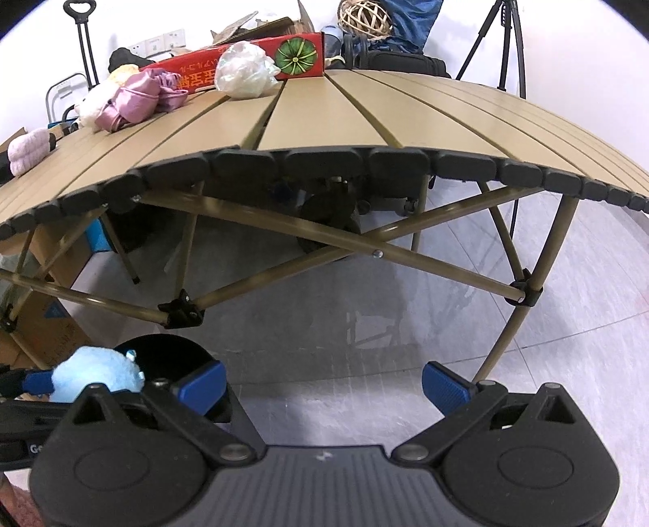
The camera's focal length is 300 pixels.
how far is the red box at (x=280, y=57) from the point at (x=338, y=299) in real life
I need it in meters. Roughly 0.54 meters.
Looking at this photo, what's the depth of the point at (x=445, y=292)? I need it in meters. Estimated at 0.73 meters.
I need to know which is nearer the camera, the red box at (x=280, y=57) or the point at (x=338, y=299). Looks like the red box at (x=280, y=57).
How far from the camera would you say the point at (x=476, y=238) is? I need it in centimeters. Roughly 90 centimeters from the viewpoint.
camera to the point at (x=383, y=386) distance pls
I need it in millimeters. About 565 millimeters.
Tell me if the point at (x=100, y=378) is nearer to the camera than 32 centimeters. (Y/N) Y
